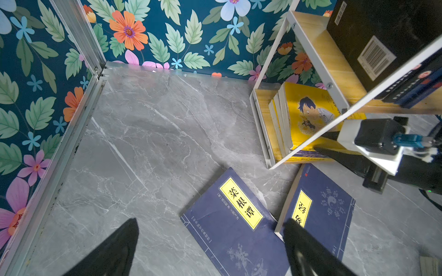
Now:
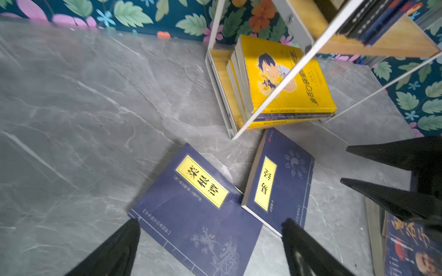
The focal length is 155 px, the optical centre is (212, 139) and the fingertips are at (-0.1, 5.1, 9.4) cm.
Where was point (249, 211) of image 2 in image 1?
[281, 239]
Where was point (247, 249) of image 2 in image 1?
[277, 275]
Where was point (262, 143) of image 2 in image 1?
[298, 177]
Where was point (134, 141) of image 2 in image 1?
[189, 159]
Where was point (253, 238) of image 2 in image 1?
[283, 266]
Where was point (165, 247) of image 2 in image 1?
[206, 252]
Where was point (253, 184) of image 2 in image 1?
[287, 214]
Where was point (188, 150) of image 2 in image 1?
[231, 173]
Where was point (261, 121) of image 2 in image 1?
[299, 157]
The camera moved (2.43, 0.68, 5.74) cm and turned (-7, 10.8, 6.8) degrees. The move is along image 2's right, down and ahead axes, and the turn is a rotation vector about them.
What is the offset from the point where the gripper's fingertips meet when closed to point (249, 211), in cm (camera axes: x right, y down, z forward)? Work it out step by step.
In image 1: (281, 239)
Lens distortion: small
With the camera's turn undone = (281, 239) rotated by (7, -10.8, -6.8) degrees = (254, 203)
Shift in y = 203 − 211 = -8 px, too small to triangulate
Depth by eye ≈ 24.8 cm
Right of the camera ≈ 6.0 cm
Down from the camera ≈ 10.8 cm
Offset = (right, down, depth) − fingertips = (6.0, 10.8, 24.8) − (-0.1, 5.1, 9.4) = (6.1, 5.7, 15.4) cm
Would the fingertips close on that exact spot? no
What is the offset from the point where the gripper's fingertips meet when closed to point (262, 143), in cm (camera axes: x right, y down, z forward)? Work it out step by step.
In image 1: (298, 177)
Lens distortion: small
With the camera's turn undone = (298, 177) rotated by (7, -10.8, -6.8) degrees = (264, 147)
Shift in y = 147 − 143 = 4 px, too small to triangulate
Depth by eye ≈ 32.3 cm
Right of the camera = (x − centre x) × depth ÷ focal length = (262 − 212) × 32.3 ÷ 155 = 10.4 cm
Down from the camera = (y − centre y) × depth ÷ focal length = (143 − 139) × 32.3 ÷ 155 = 0.8 cm
Offset = (right, down, depth) − fingertips = (10.4, 0.8, 32.3) − (-0.1, 5.1, 9.4) = (10.5, -4.3, 22.9) cm
Would the fingertips close on that exact spot? no
